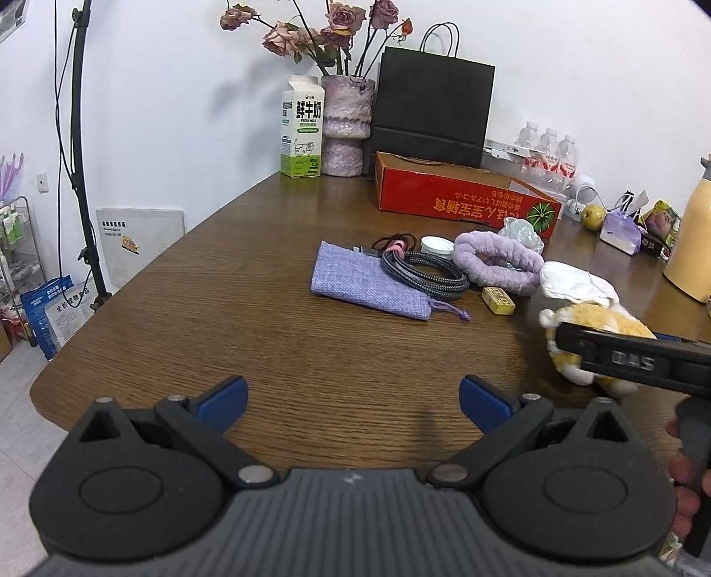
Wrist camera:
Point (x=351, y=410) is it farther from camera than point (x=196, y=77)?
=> No.
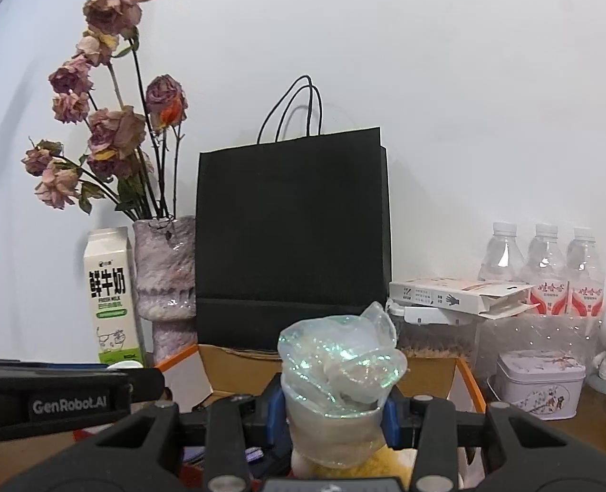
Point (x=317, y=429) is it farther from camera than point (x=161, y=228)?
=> No.
